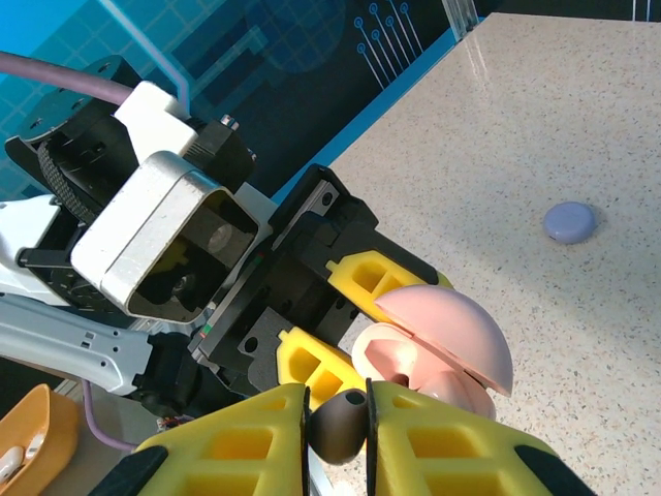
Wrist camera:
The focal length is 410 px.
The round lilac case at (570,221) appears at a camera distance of 42.7 centimetres.
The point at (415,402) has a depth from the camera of 7.7 centimetres.
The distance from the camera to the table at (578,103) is 53.2 centimetres.
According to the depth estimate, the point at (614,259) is 40.2 centimetres from the camera.
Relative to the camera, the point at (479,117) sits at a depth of 61.6 centimetres.
